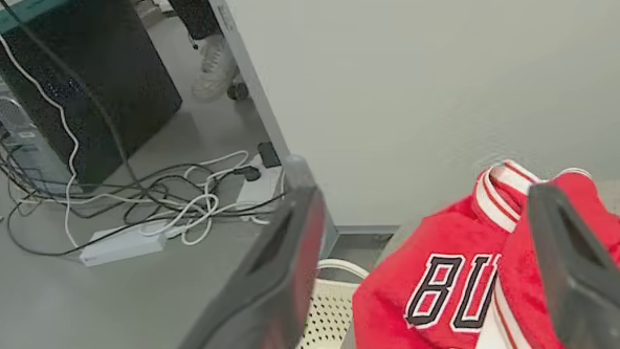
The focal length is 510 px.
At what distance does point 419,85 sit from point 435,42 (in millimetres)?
72

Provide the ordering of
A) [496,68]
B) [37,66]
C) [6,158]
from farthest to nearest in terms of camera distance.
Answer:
[6,158] → [37,66] → [496,68]

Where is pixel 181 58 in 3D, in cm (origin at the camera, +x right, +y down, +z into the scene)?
(-54.6, -51.1, 245.1)

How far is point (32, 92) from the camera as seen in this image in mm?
1479

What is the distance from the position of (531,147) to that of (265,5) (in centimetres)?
43.6

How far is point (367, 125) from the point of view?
0.821m

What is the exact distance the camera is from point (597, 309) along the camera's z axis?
0.067m

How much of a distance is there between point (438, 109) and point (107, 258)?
0.915 m

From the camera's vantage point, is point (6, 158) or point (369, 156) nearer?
point (369, 156)

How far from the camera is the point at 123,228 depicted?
4.515 feet

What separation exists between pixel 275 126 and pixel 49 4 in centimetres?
92.8

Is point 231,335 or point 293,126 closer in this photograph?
point 231,335

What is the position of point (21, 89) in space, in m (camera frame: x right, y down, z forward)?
(-0.695, -0.210, 1.452)

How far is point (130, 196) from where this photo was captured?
153.0 centimetres

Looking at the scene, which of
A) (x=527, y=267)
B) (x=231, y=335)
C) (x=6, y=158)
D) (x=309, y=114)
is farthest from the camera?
(x=6, y=158)

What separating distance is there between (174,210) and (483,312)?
114.1 centimetres

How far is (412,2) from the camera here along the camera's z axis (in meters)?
0.667

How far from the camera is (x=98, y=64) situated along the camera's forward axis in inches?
65.30

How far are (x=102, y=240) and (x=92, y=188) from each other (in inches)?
11.64

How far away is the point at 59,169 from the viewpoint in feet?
5.119

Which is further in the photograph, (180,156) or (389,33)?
(180,156)

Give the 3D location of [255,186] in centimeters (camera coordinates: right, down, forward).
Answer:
(-13.0, 2.9, 135.4)

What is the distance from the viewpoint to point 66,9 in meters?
1.566
